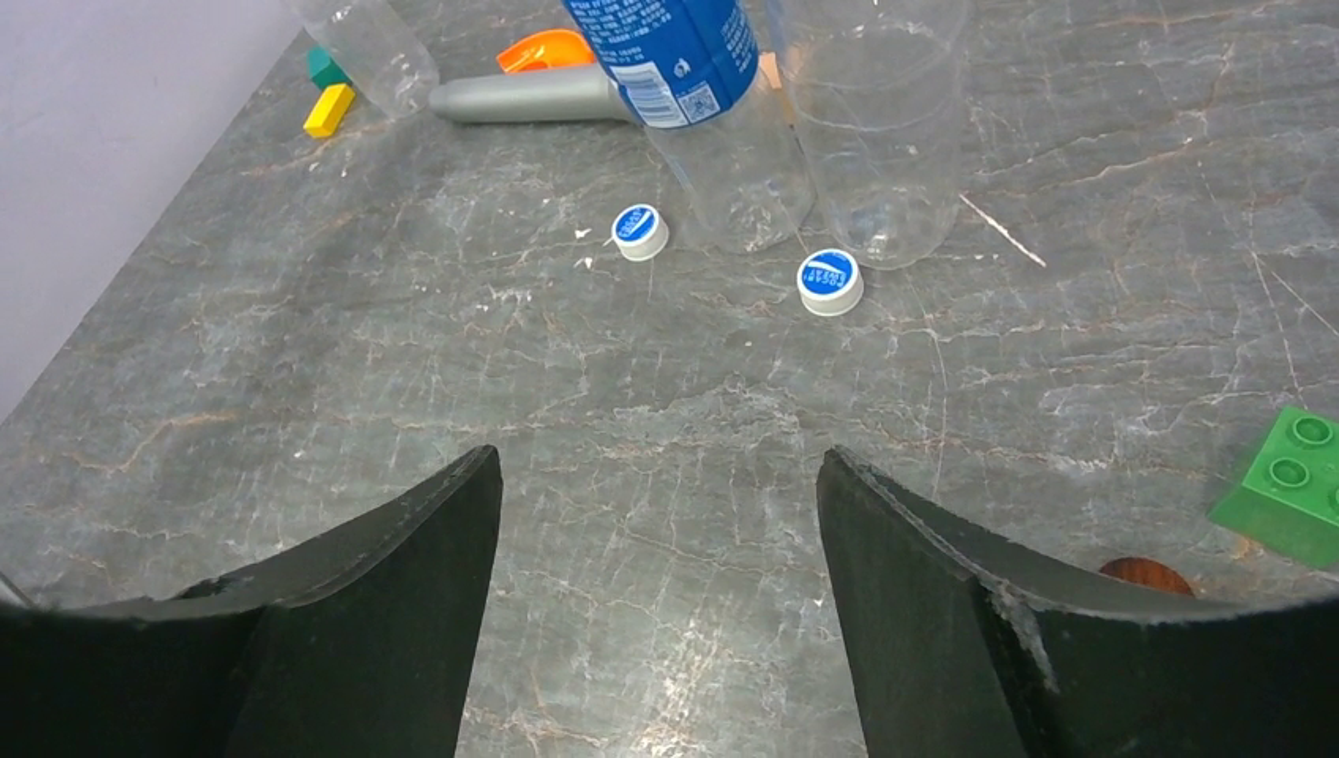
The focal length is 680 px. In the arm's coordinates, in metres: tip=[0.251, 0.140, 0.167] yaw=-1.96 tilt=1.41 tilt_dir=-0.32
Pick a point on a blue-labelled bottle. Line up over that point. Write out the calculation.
Blue-labelled bottle: pixel (679, 48)
Going straight down, the gripper lands at: (804, 599)
Offset right in the image: about -0.002 m
Offset up in the image: about 0.173 m
Image right, in the arm's axes = (cos(yaw), sin(yaw)) = (cos(-1.96), sin(-1.96)) = (-0.379, -0.925)
Image up, in the arm's axes = (-sin(yaw), cos(yaw)) = (0.925, -0.379)
Move = offset right * image right + offset up * image up = -0.002 * (-0.379, -0.925) + 0.173 * (0.925, -0.379) = (0.161, -0.064) m
Goal = tip + move = (0.251, 0.140) + (0.161, -0.064) = (0.412, 0.076) m
Length of the move = sqrt(0.161^2 + (-0.064)^2) = 0.173 m
Lined up before the move (within 0.02 m)? 0.173 >= 0.02, so no
